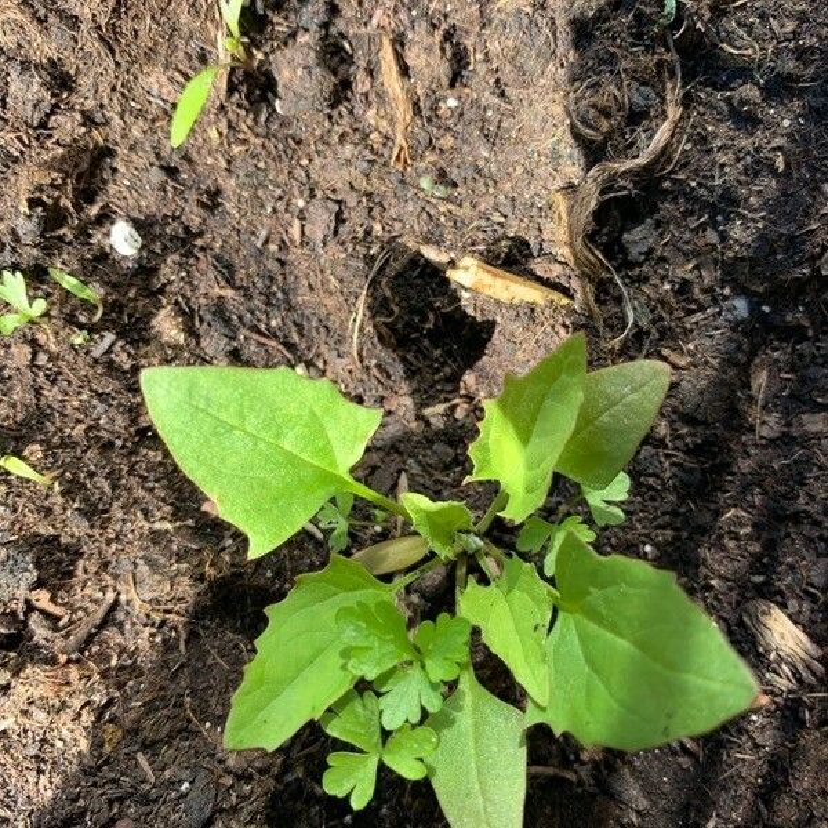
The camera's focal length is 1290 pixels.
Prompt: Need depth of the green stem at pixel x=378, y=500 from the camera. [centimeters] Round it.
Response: ~26 centimeters.

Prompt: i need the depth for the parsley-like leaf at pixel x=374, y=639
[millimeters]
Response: ~240 millimeters.

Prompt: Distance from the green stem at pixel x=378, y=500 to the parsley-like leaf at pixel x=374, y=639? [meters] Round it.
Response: ~0.03 meters.

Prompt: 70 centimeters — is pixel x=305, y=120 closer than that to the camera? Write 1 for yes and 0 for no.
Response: 1

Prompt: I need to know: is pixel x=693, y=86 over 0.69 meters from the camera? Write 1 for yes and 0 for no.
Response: 0

